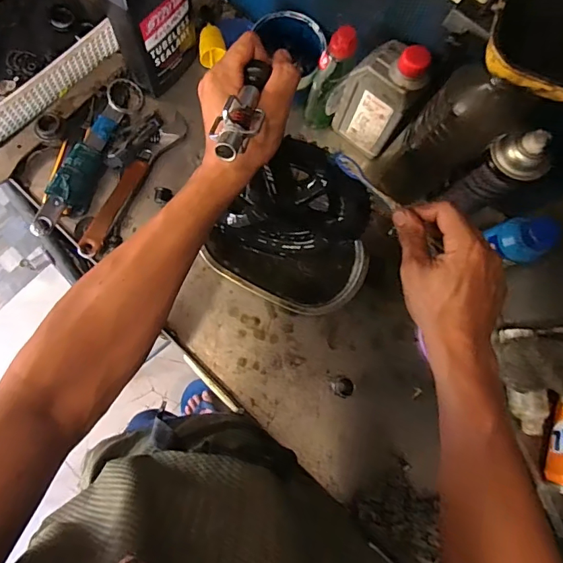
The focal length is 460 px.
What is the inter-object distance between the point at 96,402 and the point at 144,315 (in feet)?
0.24

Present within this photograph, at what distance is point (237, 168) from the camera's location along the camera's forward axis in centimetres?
38.0

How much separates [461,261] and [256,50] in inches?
9.71

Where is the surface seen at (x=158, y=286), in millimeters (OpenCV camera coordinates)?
(-102, 3, 367)

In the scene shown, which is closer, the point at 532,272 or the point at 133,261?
the point at 133,261

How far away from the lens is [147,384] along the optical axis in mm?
1370

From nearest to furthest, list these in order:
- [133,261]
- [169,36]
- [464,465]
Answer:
[133,261]
[464,465]
[169,36]

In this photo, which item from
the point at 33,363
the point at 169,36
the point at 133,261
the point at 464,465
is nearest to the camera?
the point at 33,363

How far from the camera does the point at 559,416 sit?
59.2 cm

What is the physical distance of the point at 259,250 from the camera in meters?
0.59

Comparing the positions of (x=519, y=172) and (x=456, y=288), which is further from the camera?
(x=519, y=172)

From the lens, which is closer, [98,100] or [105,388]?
[105,388]

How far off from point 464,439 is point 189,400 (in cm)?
106.0

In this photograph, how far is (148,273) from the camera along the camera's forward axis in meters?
0.36

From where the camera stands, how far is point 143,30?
1.617 feet

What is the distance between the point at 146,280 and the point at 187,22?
0.40 m

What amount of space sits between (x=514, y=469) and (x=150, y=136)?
20.63 inches

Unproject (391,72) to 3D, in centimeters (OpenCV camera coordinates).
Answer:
(11.9, -23.2, 50.1)

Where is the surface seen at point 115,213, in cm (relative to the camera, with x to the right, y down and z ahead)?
(-22.2, -9.1, 58.0)

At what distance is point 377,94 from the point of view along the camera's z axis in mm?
527

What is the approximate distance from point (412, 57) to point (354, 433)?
0.43 meters

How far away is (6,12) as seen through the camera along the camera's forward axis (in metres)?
0.61

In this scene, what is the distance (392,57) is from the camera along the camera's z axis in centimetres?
50.1
